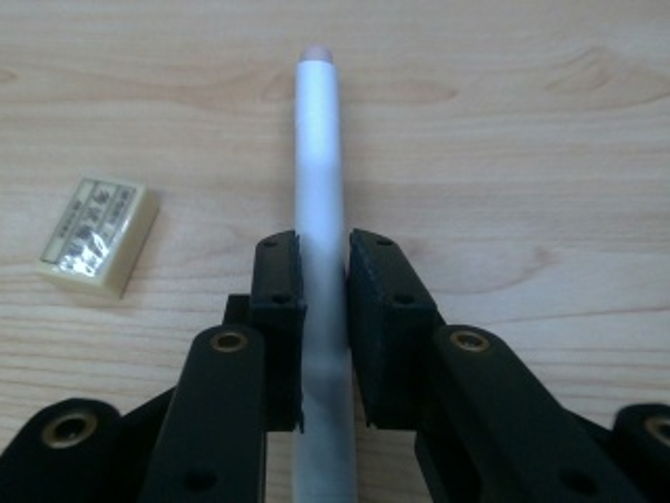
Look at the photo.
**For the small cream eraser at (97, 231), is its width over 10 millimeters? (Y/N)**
Y.

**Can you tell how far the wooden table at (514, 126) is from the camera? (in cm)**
14.1 centimeters.

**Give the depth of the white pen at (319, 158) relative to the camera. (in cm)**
11.7 centimeters.

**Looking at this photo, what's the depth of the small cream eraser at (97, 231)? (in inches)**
4.9 inches.

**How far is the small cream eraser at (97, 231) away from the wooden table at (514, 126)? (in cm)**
12.9 centimeters.

